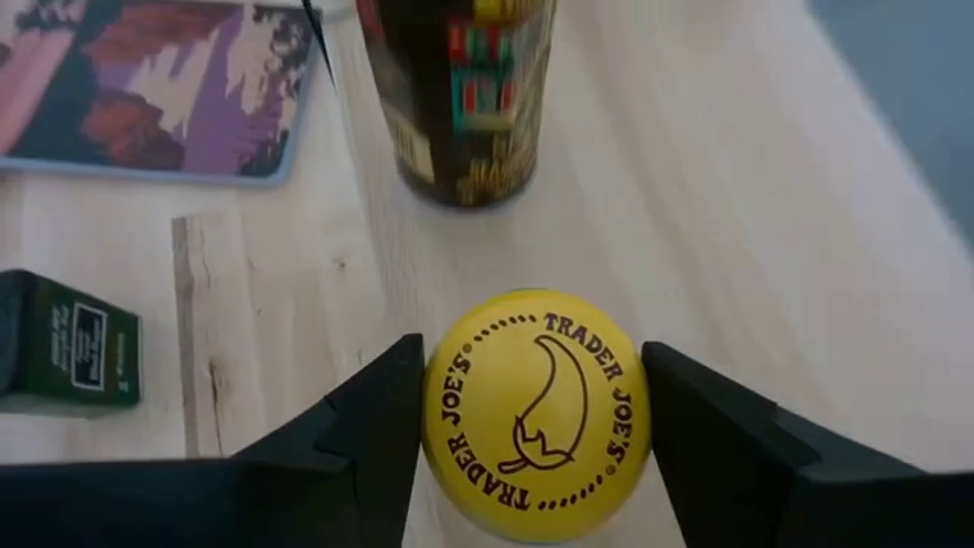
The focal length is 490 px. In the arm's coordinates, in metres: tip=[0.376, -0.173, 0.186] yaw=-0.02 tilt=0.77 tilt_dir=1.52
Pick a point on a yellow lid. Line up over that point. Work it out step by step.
Yellow lid: pixel (536, 402)
Where the gripper would land: (537, 361)
Error right in the picture ~ -0.002 m
Error up in the picture ~ -0.010 m
Picture right, in the arm's axes = (cos(yaw), sin(yaw)) = (cos(-0.02), sin(-0.02)) = (1.000, -0.020)
Picture up, in the arm's axes = (-sin(yaw), cos(yaw)) = (0.020, 1.000)
Move = error right * picture right + error up * picture up = -0.002 * (1.000, -0.020) + (-0.010) * (0.020, 1.000) = (-0.002, -0.010) m
New position = tip + move = (0.376, -0.173) + (-0.002, -0.010) = (0.374, -0.183) m
Length of the move = sqrt((-0.002)**2 + (-0.010)**2) = 0.010 m
Lined up to begin with (within 0.02 m)? 0.010 < 0.02, so yes
